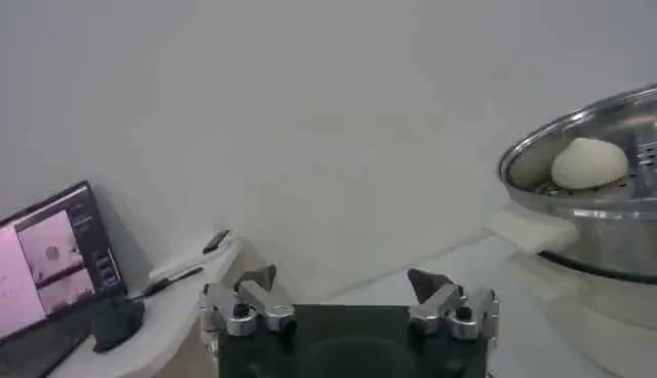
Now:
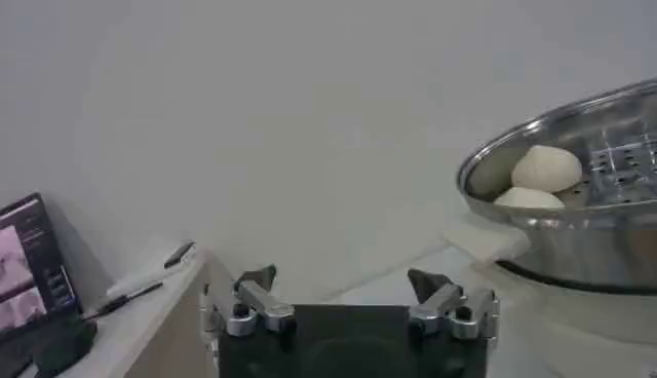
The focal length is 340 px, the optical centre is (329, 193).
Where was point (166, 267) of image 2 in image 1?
[205, 253]
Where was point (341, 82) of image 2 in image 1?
[376, 74]
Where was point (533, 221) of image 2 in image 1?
[579, 212]
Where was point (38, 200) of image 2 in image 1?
[87, 187]
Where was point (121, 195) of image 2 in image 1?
[162, 184]
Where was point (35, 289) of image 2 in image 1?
[85, 270]
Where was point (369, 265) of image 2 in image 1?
[399, 256]
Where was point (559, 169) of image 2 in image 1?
[604, 162]
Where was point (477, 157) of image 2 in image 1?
[518, 149]
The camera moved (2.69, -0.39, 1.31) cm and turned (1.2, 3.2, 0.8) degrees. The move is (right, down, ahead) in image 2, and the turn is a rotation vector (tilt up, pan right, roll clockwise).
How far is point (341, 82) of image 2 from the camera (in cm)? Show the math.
Match in image 1: (376, 74)
Lens distortion: small
With the camera's turn undone = (376, 74) rotated by (-1.2, -3.2, -0.8) degrees = (355, 82)
Shift in x = 355 − 341 = 14 px
Pixels from centre = 355 − 329 = 26 px
Depth = (focal length × move right − pixels from centre × move ahead) ÷ shift = (340 × 2.69 − 26 × 1.31) ÷ 14 = (914.6 − 34.06) ÷ 14 = 880.54 ÷ 14 = 62.9 cm
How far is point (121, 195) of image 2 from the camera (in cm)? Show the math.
Match in image 1: (162, 184)
Lens distortion: small
With the camera's turn undone = (162, 184) rotated by (-1.2, -3.2, -0.8) degrees = (138, 193)
Shift in x = 138 − 121 = 17 px
Pixels from centre = 138 − 329 = -191 px
Depth = (focal length × move right − pixels from centre × move ahead) ÷ shift = (340 × 2.69 − (-191) × 1.31) ÷ 17 = (914.6 − (-250.21)) ÷ 17 = 1164.81 ÷ 17 = 68.5 cm
